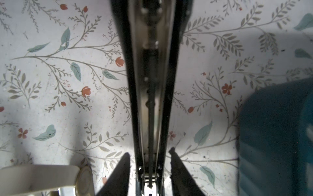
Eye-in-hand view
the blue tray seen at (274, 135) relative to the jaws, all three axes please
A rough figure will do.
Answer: Right: 101 mm; up: 21 mm; forward: 3 mm
